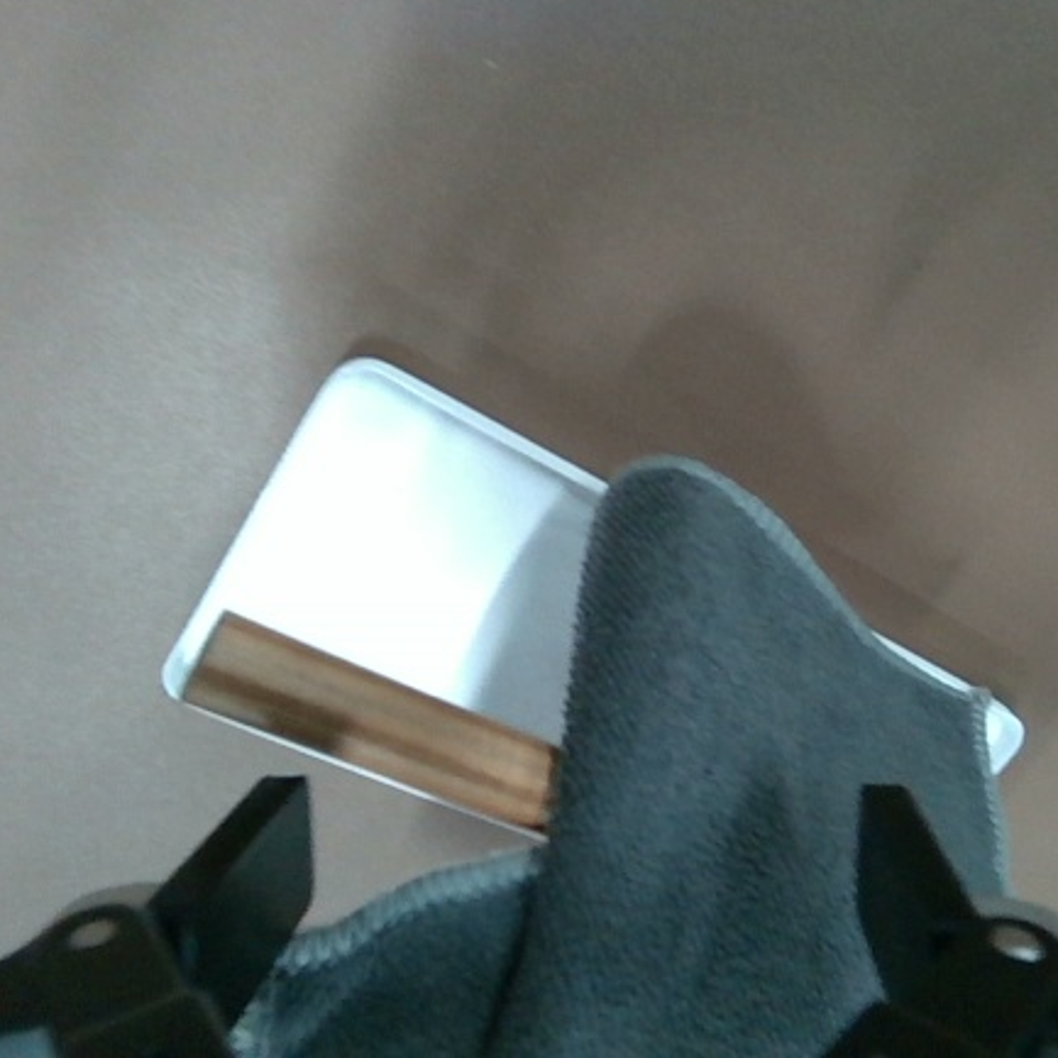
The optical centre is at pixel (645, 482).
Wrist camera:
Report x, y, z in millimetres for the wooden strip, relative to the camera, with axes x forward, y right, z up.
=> 146, -42, -38
